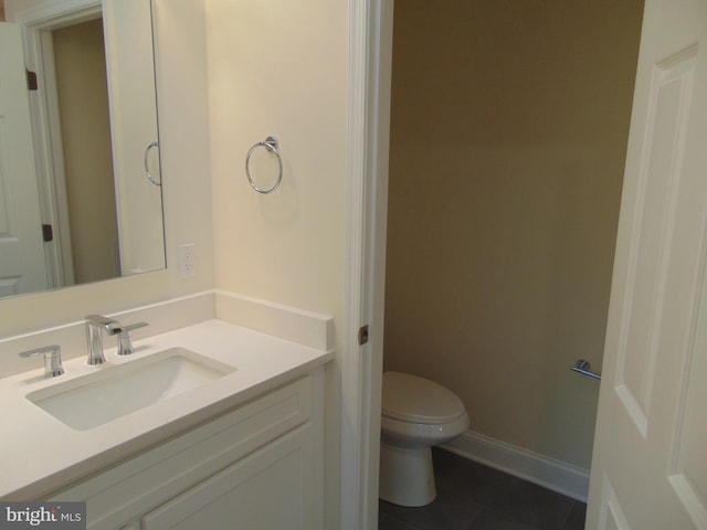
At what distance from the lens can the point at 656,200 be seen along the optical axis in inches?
31.0

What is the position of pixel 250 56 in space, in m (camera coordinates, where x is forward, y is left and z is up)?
(1.51, 0.31, 0.63)

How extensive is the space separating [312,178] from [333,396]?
25.5 inches

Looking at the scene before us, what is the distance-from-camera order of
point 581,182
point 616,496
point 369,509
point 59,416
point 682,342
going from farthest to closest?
point 581,182, point 369,509, point 59,416, point 616,496, point 682,342

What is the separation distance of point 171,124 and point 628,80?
1602 millimetres

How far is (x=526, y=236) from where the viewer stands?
6.91 feet

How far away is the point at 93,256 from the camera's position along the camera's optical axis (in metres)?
1.46

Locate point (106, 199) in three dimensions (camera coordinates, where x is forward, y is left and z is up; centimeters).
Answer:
(150, 74, 20)

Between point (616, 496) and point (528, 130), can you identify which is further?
point (528, 130)

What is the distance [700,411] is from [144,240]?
148 centimetres

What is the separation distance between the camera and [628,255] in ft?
2.97

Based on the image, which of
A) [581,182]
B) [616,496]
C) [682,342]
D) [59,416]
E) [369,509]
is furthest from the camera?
[581,182]

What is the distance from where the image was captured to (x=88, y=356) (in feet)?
4.45

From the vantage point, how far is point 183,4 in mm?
1556

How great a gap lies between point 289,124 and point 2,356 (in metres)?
0.96

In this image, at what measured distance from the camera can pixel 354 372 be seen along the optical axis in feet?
4.69

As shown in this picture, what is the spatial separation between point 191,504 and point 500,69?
75.8 inches

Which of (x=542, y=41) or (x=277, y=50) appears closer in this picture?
(x=277, y=50)

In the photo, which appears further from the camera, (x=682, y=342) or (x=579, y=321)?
(x=579, y=321)

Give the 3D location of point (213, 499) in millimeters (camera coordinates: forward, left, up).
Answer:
(1179, 331, -557)

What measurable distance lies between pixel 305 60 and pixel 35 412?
1.09 meters

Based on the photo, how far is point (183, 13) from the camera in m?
1.56

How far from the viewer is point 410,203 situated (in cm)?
241
